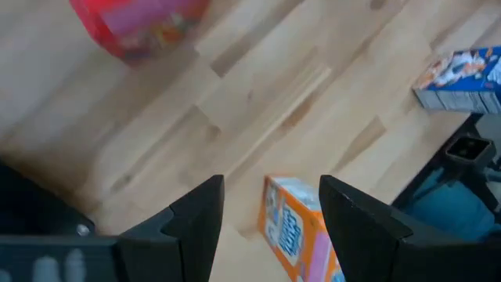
1. How far forward must the end effector still travel before its fingertips come level with the blue box at (x=458, y=85)?
a: 51 millimeters b: 452 millimeters c: 106 millimeters d: 218 millimeters
d
2. Is the blue box at (x=458, y=85) found on the right side of the jaws from the camera's view?
a: No b: Yes
b
3. how far do I still have to push forward to be even with the orange cereal box at (x=293, y=229)
a: 51 millimeters b: 109 millimeters
b
4. What's the left-right separation from the fingertips to the orange cereal box at (x=293, y=229)?
a: left: 30 millimeters b: right: 30 millimeters
b
